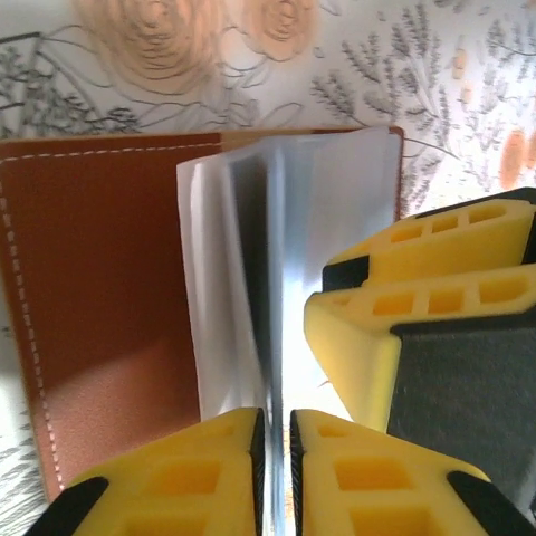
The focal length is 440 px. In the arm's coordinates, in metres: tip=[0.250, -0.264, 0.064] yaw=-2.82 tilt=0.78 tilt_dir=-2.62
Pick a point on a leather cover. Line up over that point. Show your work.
Leather cover: pixel (80, 209)
Where the gripper would land: (197, 375)
Offset right in the image ≈ -0.018 m
Offset up in the image ≈ 0.045 m
Image right, in the arm's axes = (cos(yaw), sin(yaw)) = (cos(-2.82), sin(-2.82)) = (-0.949, -0.316)
Image up, in the arm's axes = (-sin(yaw), cos(yaw)) = (0.316, -0.949)
Move = offset right × image right + offset up × image up = -0.018 × (-0.949, -0.316) + 0.045 × (0.316, -0.949) = (0.031, -0.037) m
Target = tip + move = (0.250, -0.264) + (0.031, -0.037) = (0.281, -0.301) m
Length of the move = √(0.031² + (-0.037)²) = 0.048 m
Lined up before the move (within 0.02 m)? 0.048 ≥ 0.02, so no
